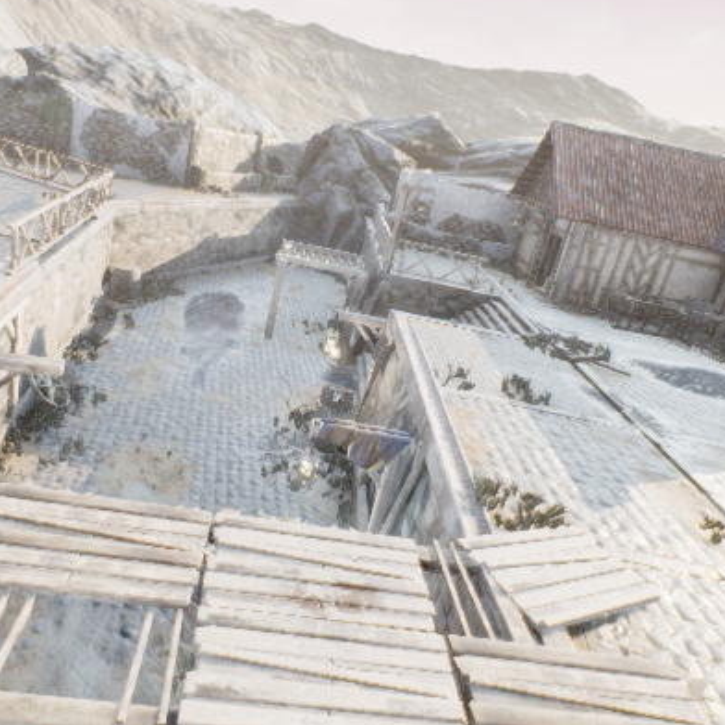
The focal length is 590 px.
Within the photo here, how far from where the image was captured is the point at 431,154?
134 ft

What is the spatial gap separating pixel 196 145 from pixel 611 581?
89.5ft

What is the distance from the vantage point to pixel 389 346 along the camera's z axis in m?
15.1

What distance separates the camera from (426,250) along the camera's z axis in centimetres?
2592

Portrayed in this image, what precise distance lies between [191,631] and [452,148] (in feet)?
130

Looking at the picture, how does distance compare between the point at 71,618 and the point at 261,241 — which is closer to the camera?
the point at 71,618

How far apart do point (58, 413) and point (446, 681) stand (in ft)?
37.7

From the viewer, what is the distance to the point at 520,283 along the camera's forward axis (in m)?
23.4

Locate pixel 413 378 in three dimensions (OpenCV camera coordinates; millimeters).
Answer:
(925, 248, 11417)

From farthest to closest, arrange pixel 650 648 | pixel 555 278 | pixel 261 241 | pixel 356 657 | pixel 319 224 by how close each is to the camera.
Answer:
pixel 319 224 → pixel 261 241 → pixel 555 278 → pixel 650 648 → pixel 356 657

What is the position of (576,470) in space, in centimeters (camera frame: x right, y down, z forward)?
(319, 159, 941)

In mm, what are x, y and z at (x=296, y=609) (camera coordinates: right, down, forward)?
(-568, 2027, 5092)

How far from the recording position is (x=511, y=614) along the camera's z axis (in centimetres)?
582

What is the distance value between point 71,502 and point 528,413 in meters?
7.99

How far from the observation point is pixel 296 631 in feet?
16.1

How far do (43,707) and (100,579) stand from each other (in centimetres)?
106

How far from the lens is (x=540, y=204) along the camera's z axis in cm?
2293

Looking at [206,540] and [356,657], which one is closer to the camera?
[356,657]

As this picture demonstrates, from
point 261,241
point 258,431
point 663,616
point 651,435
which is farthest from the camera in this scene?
point 261,241

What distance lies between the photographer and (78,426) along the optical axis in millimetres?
13104

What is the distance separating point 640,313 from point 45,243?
61.1 feet

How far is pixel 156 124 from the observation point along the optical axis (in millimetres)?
27220

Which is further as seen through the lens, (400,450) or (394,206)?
(394,206)
